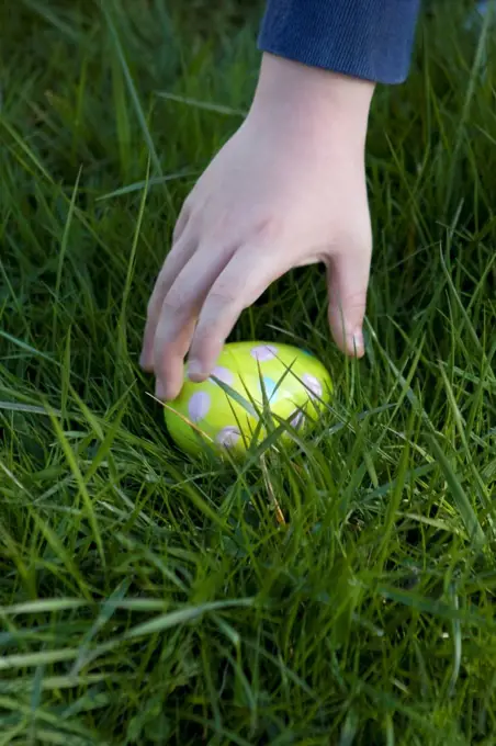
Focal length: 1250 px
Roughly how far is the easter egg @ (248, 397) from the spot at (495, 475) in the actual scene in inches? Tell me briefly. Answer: Around 3.5 in, point to point.
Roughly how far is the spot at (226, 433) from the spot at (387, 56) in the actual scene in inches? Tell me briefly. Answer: Around 5.7 in, point to point.
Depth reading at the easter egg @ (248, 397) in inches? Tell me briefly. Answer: Around 17.1 in.
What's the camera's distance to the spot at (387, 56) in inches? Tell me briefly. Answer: Its depth is about 17.5 in.
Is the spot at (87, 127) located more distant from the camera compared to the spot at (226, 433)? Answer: yep
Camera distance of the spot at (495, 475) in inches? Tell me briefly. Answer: Roughly 16.8 in from the viewpoint.
